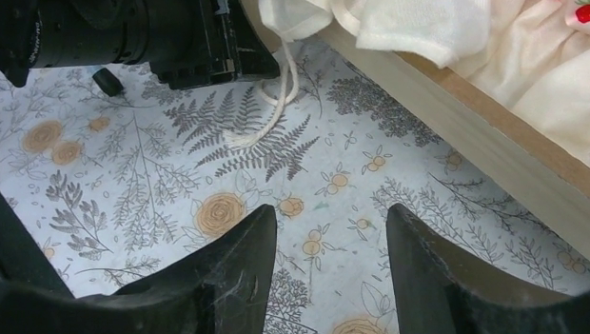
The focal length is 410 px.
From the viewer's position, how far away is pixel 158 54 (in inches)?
11.82

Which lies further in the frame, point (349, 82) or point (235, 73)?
point (349, 82)

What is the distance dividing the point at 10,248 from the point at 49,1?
223 mm

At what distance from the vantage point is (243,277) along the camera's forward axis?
0.321 ft

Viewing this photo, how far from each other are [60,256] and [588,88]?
374mm

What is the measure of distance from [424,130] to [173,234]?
8.75 inches

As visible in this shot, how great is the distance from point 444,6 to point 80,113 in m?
0.370

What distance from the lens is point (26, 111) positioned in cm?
44.6

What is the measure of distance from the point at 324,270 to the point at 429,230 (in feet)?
0.623

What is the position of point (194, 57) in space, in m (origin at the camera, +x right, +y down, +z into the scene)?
(-0.074, -0.082, 0.314)

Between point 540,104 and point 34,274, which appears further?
point 34,274

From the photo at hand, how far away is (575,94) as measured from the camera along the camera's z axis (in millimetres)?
186

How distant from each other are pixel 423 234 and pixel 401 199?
8.33 inches

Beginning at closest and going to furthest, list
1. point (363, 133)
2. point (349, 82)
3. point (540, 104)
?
1. point (540, 104)
2. point (363, 133)
3. point (349, 82)

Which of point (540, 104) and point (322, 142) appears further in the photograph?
point (322, 142)

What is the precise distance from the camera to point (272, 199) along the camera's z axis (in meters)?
0.333

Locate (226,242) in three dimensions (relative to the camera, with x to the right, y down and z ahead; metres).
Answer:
(-0.017, 0.019, 0.107)

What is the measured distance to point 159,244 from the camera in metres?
0.328

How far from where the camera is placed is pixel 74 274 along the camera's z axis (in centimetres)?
32.7

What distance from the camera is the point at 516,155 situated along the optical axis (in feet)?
0.633

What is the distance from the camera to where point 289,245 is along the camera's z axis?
307 mm

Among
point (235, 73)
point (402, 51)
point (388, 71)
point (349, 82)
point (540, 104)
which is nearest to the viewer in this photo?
point (540, 104)

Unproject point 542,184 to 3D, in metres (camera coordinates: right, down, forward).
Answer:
(0.120, 0.008, 0.188)
